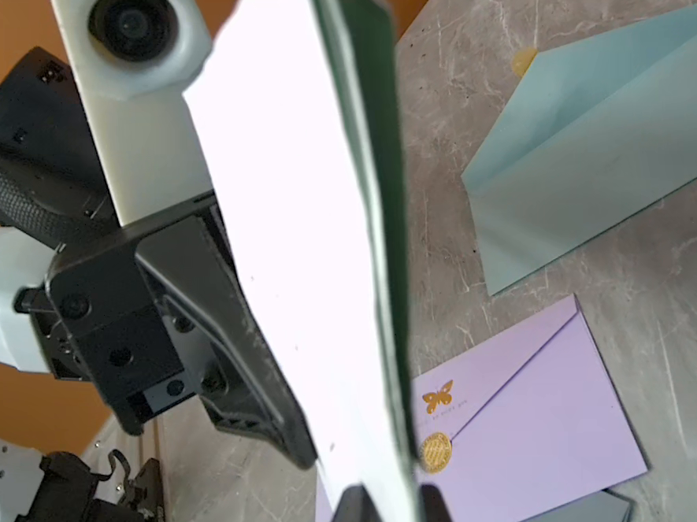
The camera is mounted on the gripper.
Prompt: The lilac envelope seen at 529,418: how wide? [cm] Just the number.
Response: 10.5

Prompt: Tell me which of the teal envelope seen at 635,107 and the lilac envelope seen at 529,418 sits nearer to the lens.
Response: lilac envelope

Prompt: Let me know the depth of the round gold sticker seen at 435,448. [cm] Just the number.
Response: 34.5

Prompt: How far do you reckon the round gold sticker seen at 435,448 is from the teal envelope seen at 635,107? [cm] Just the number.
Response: 27.2

